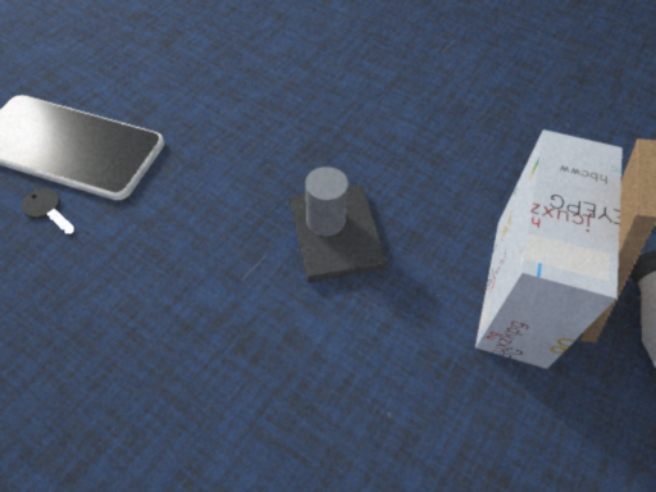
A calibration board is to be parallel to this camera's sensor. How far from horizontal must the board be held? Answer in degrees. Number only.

33

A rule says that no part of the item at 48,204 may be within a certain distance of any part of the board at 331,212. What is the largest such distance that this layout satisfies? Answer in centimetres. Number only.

16.1

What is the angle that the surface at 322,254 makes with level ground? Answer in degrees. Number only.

0

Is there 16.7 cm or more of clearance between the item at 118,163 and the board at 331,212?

no

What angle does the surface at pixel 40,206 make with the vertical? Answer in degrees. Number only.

90

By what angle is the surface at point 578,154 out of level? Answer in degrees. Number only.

0

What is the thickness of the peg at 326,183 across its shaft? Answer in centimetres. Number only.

2.8

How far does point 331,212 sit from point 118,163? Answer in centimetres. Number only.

18.3

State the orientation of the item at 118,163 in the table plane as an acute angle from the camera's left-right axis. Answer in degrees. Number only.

19

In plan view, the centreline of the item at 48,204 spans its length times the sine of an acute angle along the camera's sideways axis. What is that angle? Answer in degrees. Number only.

66

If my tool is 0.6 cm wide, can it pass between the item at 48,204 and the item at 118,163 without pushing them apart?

yes

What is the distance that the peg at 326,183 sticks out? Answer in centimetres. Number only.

4.3

